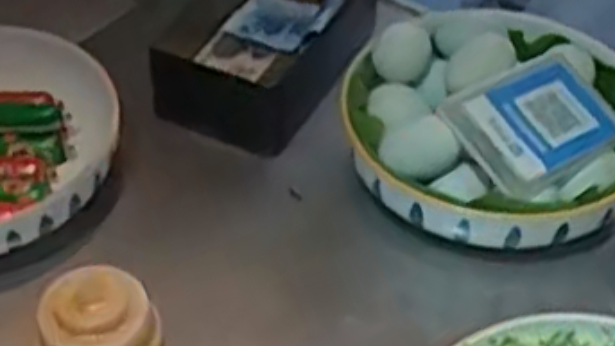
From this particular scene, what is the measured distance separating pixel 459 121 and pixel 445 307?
0.420ft

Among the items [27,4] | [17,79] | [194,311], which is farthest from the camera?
[27,4]

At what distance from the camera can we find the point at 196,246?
760 millimetres

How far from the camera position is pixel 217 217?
782 mm

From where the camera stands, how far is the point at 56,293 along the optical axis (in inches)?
21.12

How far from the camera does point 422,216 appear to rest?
2.403 feet

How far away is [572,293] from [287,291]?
201 mm

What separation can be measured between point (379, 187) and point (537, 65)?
156 mm

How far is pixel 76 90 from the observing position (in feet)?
2.699

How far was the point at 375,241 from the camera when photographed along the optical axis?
763 millimetres

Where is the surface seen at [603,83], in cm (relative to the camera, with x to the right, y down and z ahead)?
(22.3, -6.8, 81.5)

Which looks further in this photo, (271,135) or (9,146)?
(271,135)

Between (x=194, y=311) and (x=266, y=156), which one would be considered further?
(x=266, y=156)

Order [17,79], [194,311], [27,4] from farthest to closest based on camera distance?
[27,4] → [17,79] → [194,311]

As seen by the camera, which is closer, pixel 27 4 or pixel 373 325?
pixel 373 325

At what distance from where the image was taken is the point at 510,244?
0.735 metres

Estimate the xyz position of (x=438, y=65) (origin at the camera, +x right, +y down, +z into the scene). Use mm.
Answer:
(102, -84, 836)

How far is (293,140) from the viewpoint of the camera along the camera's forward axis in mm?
860

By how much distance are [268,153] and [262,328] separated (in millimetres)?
196

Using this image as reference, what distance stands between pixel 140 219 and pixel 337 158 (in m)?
0.155

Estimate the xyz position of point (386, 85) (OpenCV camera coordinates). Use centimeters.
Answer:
(6.1, -6.8, 82.9)

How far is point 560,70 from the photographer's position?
0.798 meters

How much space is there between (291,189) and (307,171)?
0.83 inches
